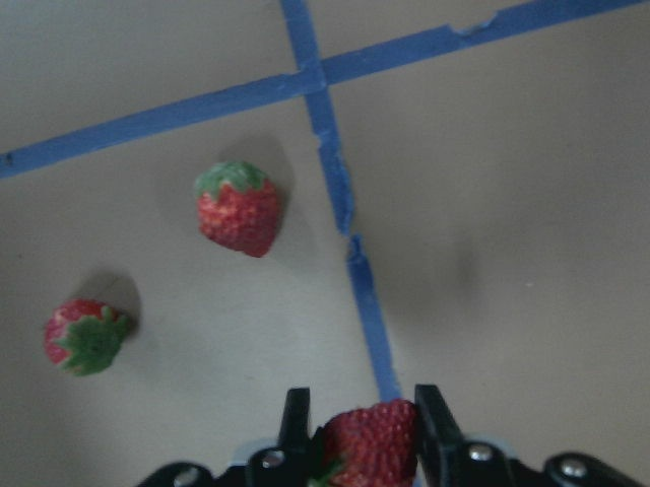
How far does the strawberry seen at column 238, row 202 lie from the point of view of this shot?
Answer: 17.0 centimeters
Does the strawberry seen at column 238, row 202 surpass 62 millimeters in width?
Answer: No
